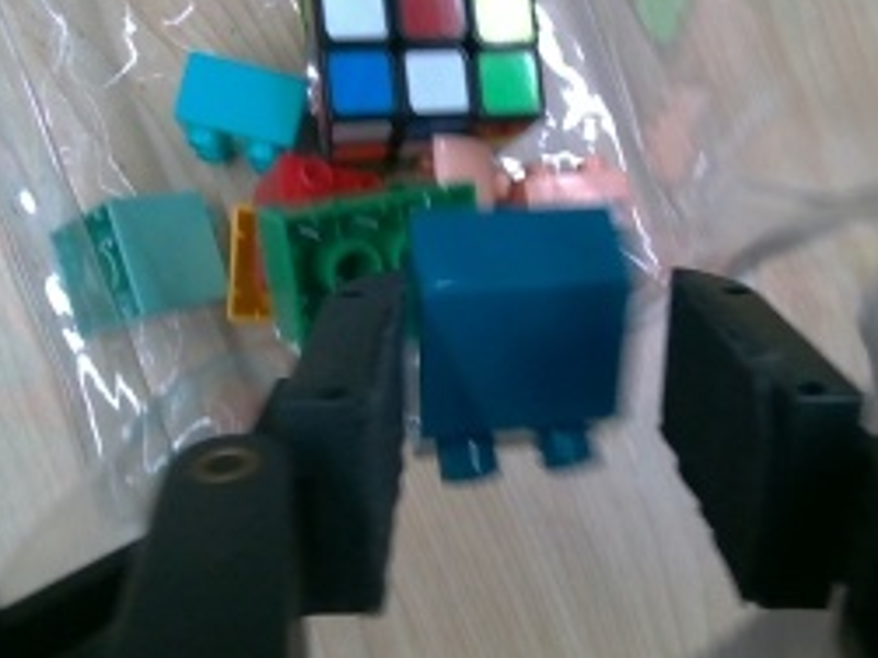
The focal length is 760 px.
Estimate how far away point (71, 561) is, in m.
0.214
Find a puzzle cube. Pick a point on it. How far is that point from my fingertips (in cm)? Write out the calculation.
Where the fingertips would meet: at (534, 321), depth ≈ 11.2 cm
Puzzle cube: at (425, 19), depth ≈ 18.6 cm
Forward = object depth - fingertip depth = 18.6 - 11.2 = 7.4 cm
Right of the fingertips ≈ -2.1 cm
Down from the fingertips ≈ -7.0 cm
Total distance = √(forward² + right² + down²) = √(7.4² + (-2.1)² + (-7.0)²) = 10.4 cm
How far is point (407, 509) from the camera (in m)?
0.235
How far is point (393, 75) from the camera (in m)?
0.184
